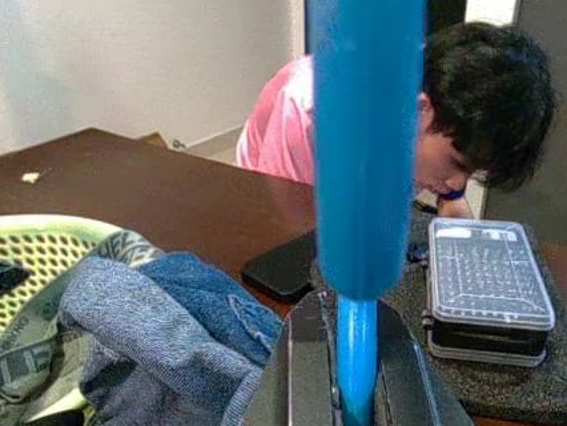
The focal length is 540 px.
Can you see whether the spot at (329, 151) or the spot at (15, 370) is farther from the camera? spot at (15, 370)
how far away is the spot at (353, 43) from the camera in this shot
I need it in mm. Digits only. 62
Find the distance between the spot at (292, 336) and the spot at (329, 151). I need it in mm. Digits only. 32
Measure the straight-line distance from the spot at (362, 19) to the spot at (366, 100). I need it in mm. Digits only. 9
